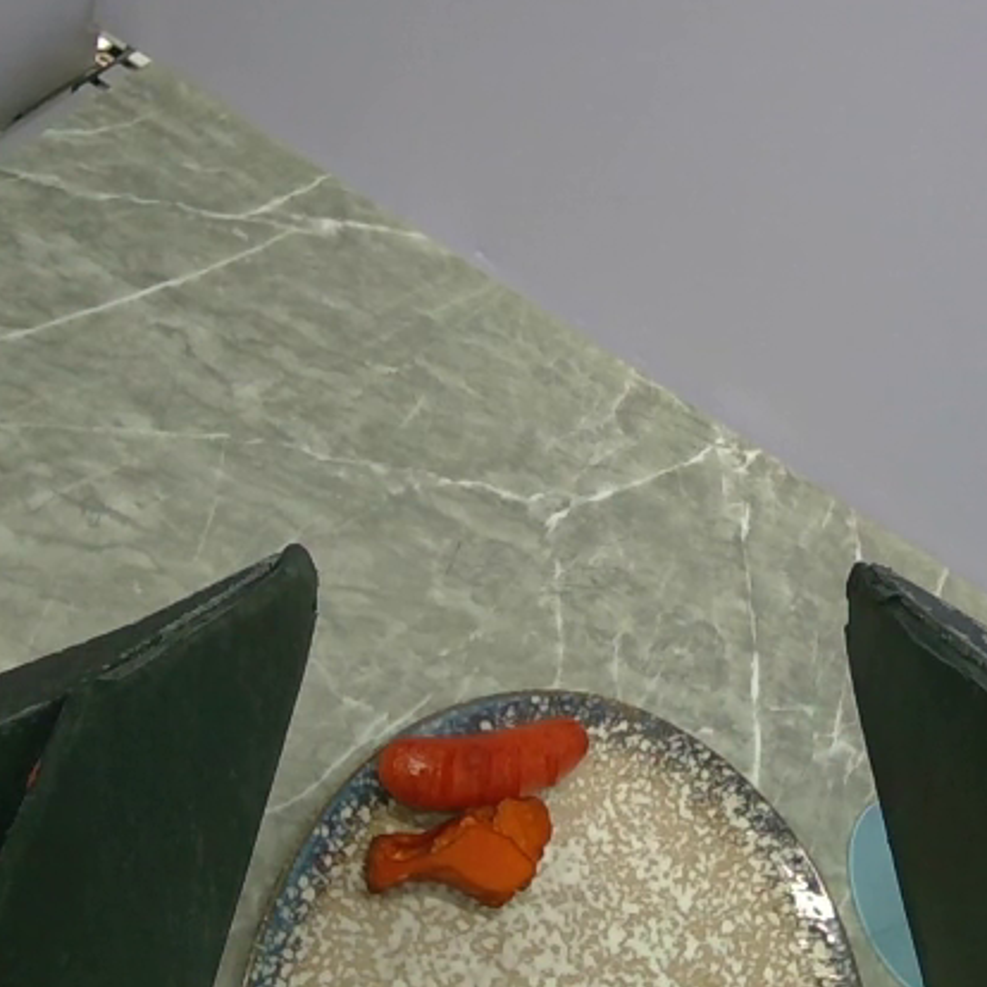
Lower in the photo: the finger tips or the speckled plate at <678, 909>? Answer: the speckled plate at <678, 909>
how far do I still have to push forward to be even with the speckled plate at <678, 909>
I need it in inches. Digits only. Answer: 1.1
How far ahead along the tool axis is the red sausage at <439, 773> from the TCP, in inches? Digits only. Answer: 2.1
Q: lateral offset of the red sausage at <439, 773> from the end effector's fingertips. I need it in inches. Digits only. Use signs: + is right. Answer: -2.4
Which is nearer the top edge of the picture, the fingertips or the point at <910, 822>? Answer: the fingertips
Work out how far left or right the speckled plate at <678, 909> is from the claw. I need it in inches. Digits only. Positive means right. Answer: 1.3
